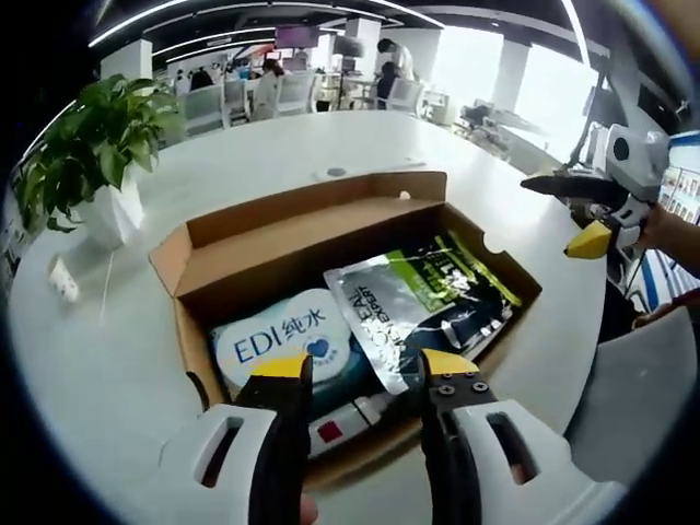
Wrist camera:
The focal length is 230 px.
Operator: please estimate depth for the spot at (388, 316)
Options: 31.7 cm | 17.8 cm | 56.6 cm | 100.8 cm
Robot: 17.8 cm
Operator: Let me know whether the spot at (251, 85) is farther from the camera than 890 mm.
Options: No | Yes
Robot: Yes
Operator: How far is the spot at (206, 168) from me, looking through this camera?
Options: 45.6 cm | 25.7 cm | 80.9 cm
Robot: 45.6 cm
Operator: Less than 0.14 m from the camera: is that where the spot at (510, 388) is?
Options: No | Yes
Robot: No
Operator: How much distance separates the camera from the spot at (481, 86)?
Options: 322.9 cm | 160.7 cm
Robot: 322.9 cm
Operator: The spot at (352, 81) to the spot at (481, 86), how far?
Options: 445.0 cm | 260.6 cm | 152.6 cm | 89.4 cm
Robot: 260.6 cm
